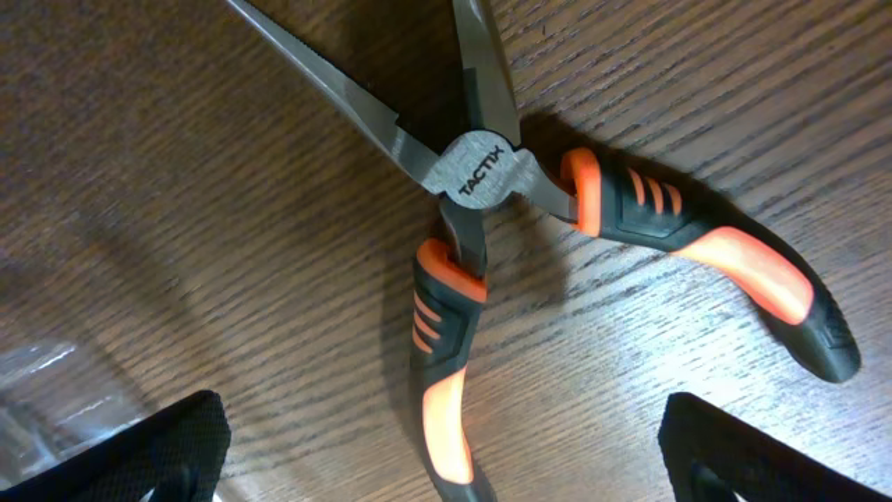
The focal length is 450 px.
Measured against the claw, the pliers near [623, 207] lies right.
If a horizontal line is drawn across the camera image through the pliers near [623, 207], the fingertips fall below it.
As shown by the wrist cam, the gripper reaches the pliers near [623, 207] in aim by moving up.
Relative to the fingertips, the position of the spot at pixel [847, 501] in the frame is lower.
